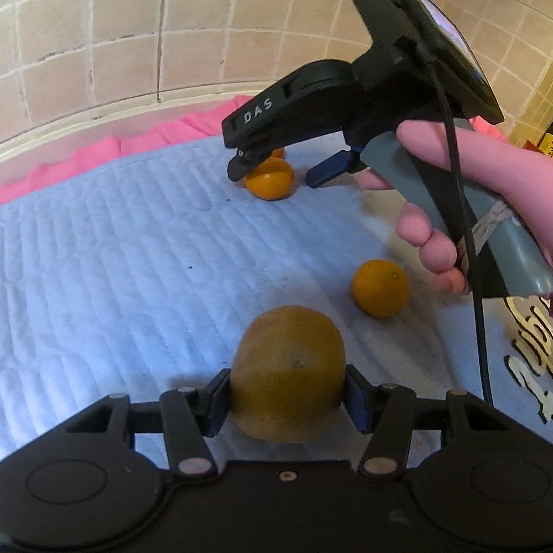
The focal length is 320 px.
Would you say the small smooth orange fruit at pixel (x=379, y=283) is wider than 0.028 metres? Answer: Yes
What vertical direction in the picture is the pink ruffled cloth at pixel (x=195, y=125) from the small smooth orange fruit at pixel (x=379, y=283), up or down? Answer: Up
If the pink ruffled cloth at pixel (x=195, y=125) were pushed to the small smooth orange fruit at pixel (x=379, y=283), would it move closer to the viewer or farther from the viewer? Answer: Closer
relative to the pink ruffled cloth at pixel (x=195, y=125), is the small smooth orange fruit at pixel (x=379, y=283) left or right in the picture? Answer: Right
